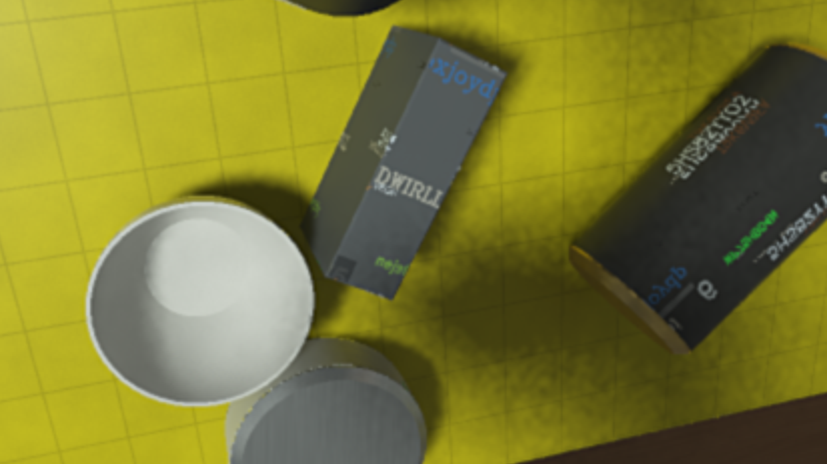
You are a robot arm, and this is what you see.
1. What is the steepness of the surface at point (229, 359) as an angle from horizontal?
66°.
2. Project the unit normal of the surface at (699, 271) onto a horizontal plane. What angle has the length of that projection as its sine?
19°.
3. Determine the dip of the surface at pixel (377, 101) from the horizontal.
90°.
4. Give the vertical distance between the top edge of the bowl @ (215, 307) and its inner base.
40 millimetres.
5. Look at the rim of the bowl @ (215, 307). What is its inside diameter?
78 millimetres.
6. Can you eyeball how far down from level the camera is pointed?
64°.
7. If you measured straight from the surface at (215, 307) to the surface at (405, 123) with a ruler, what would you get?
119 millimetres.
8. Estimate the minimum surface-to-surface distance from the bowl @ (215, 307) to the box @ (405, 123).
4 millimetres.
